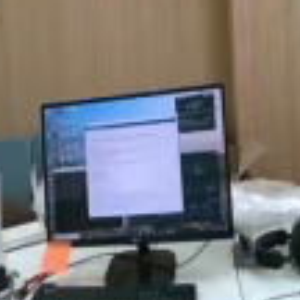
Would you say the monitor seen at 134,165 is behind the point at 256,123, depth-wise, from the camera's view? No
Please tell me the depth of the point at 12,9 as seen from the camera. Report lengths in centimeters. 256 centimeters
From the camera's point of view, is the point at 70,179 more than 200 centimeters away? No
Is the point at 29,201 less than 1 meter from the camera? No
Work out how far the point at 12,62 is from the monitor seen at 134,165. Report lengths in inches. 72 inches
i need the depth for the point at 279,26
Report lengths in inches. 97 inches
